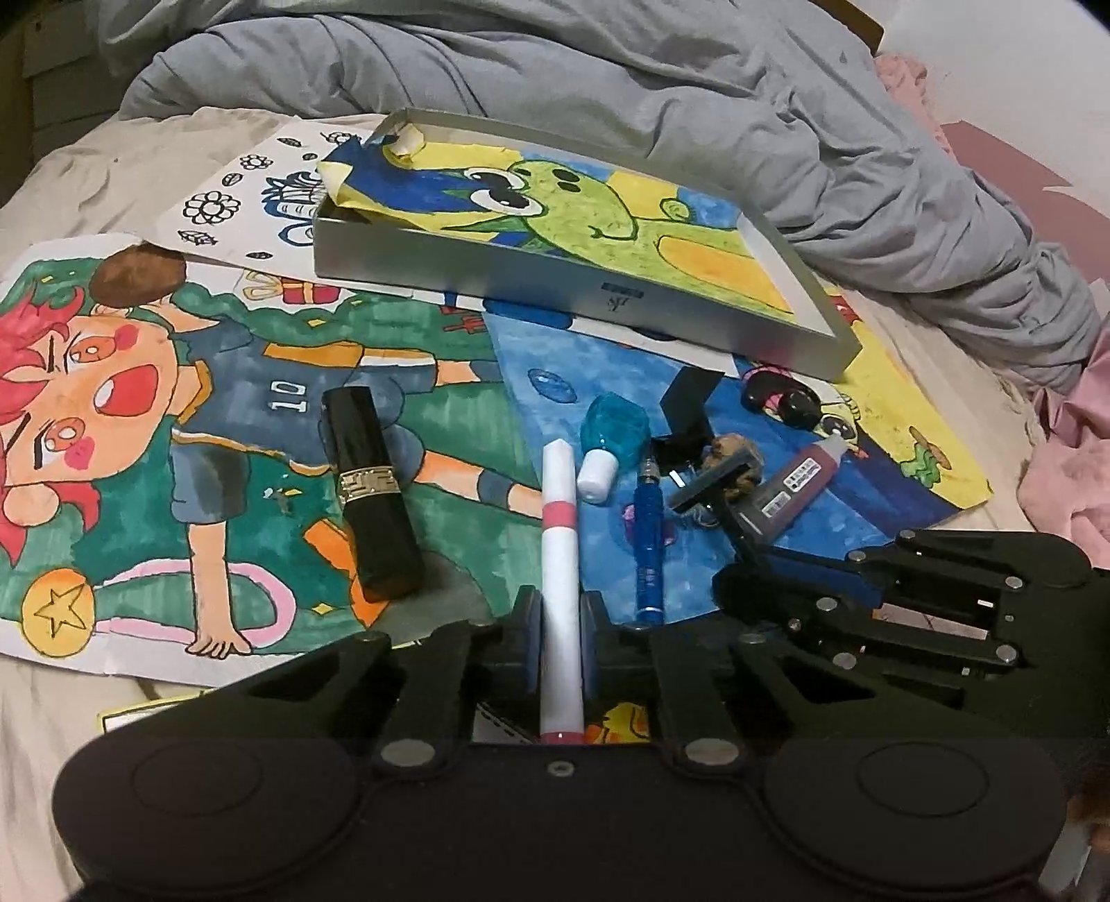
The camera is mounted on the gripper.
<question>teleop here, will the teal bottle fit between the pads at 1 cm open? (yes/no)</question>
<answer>No</answer>
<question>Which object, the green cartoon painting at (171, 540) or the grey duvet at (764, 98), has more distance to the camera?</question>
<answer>grey duvet</answer>
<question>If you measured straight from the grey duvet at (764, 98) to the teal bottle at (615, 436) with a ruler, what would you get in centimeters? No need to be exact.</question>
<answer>51</answer>
